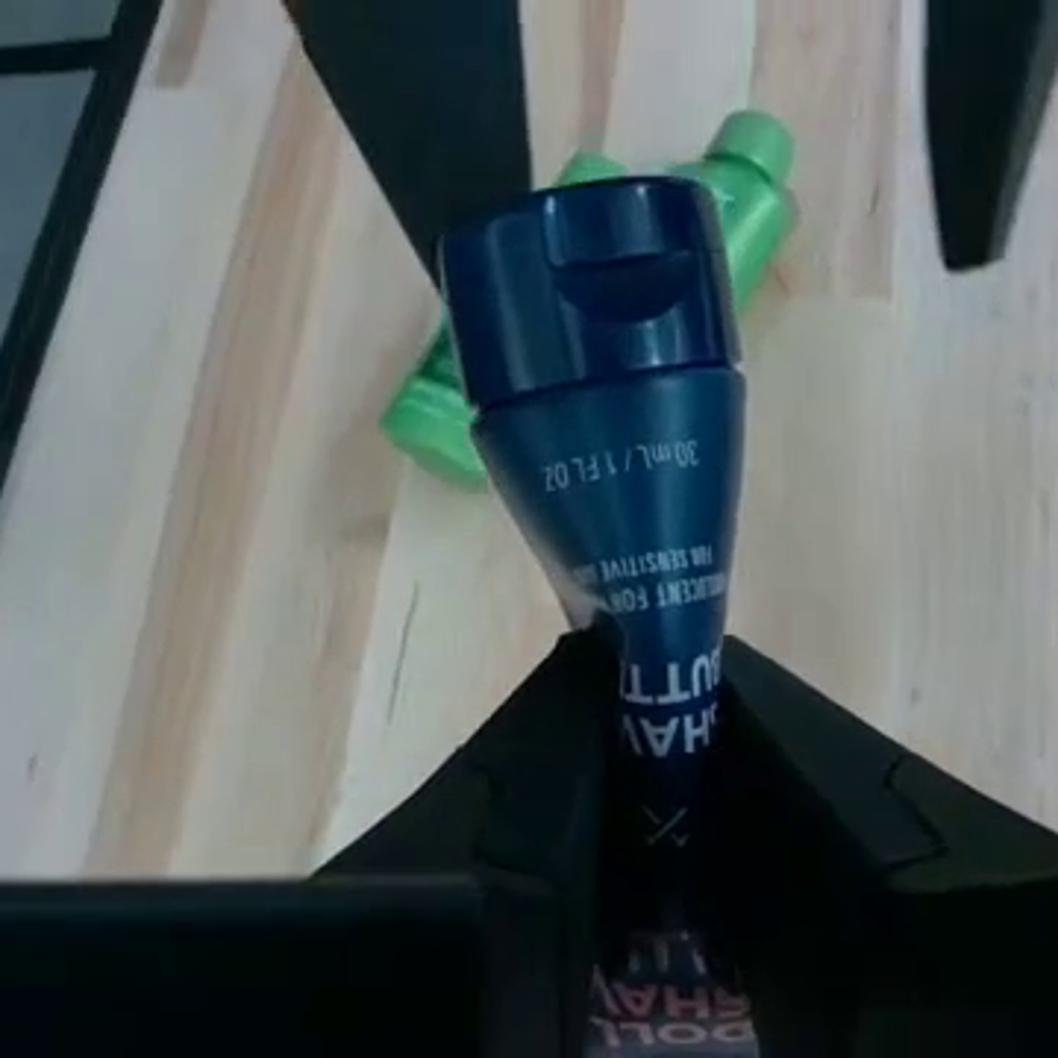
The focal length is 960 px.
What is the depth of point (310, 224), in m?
0.316
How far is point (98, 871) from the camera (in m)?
0.260
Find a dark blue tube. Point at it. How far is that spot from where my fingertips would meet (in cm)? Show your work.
Where the fingertips would meet: at (671, 689), depth ≈ 10.9 cm
Dark blue tube: at (586, 274), depth ≈ 8.4 cm
Forward = object depth − fingertip depth = 8.4 − 10.9 = -2.5 cm
Right of the fingertips ≈ -1.0 cm
Down from the fingertips ≈ -4.0 cm
Distance = √(forward² + right² + down²) = √((-2.5)² + (-1.0)² + (-4.0)²) = 4.8 cm
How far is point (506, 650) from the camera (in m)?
0.253
